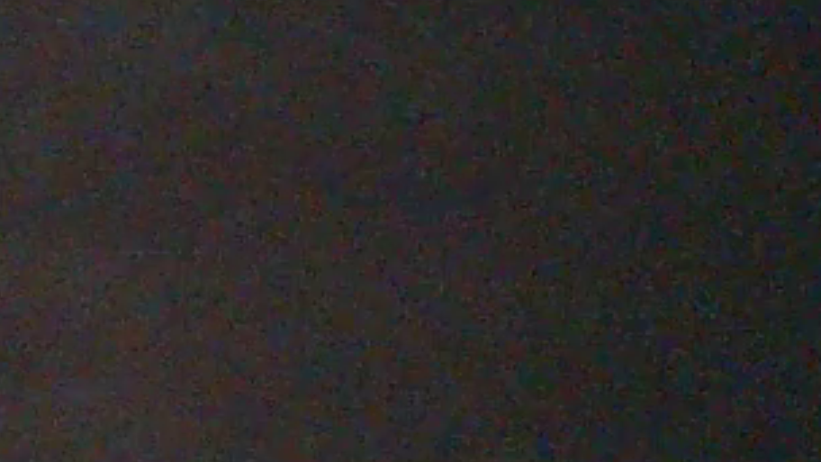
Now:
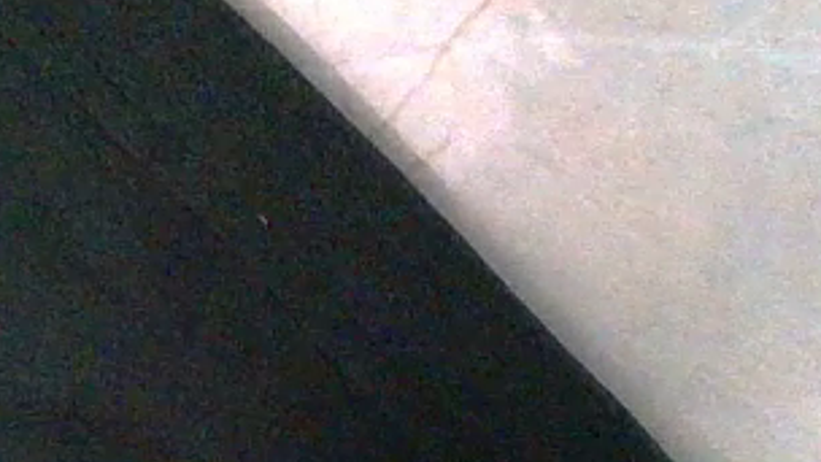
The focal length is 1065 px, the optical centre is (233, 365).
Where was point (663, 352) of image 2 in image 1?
out of view
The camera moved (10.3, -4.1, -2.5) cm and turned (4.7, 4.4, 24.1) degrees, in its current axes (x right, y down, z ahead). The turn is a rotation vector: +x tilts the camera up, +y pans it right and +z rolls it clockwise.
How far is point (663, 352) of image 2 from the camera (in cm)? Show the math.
Same point in image 1: out of view, so can't triangulate
Estimated depth ~ 12.0 cm
